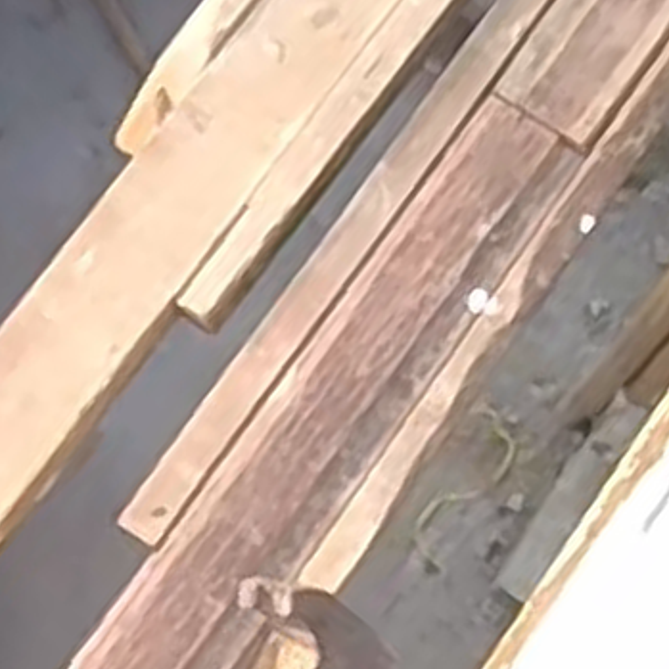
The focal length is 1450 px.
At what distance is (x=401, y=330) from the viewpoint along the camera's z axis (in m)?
1.179

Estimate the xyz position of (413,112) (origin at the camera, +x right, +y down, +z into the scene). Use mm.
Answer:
(66, -188, 1230)

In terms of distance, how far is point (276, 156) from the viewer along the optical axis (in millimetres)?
1203

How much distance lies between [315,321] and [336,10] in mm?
271

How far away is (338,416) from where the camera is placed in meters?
1.164

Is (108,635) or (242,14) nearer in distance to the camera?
(108,635)

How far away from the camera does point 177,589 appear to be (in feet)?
3.699

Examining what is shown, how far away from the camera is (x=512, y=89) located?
1229 millimetres

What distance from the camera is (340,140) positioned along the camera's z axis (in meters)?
1.212

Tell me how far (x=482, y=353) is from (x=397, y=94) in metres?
0.233

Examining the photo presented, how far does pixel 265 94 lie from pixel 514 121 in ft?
0.690

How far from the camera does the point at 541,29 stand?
4.071 feet

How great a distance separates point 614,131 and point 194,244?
1.193ft

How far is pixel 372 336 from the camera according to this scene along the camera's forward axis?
3.863 ft

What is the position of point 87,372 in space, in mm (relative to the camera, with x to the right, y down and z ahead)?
(-198, 31, 1159)

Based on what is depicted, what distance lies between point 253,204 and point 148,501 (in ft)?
0.838

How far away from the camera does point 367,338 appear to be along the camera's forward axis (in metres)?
1.178

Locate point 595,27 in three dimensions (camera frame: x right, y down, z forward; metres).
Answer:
(0.222, -0.261, 1.238)

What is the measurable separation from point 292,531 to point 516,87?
0.418 metres
